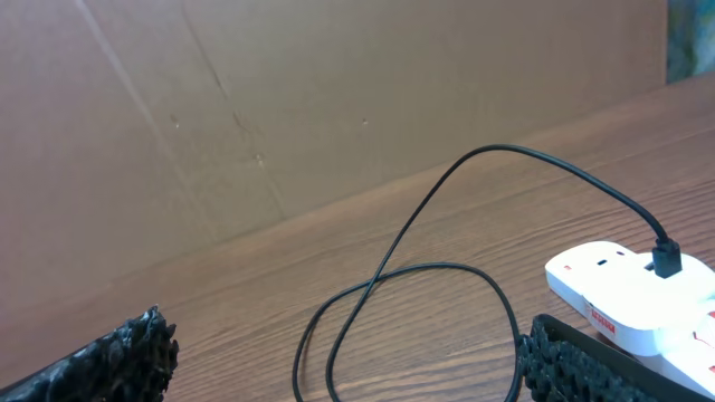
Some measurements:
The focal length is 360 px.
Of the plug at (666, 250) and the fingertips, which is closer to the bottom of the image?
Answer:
the fingertips
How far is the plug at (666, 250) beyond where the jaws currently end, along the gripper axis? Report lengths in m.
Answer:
around 0.112 m
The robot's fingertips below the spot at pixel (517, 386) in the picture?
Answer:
no
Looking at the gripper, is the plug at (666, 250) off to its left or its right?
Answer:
right
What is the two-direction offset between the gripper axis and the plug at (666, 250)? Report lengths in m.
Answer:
right: 0.186 m, then down: 0.046 m
